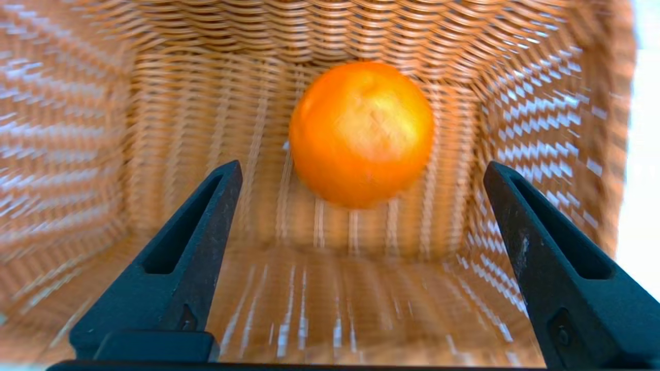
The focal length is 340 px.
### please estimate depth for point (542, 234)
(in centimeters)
8.6 cm

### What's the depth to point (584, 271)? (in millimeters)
80 mm

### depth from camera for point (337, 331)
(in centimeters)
16.0 cm

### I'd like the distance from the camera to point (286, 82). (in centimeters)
23.4 cm

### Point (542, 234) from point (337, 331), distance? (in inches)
4.2 in

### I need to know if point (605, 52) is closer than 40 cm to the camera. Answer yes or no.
yes

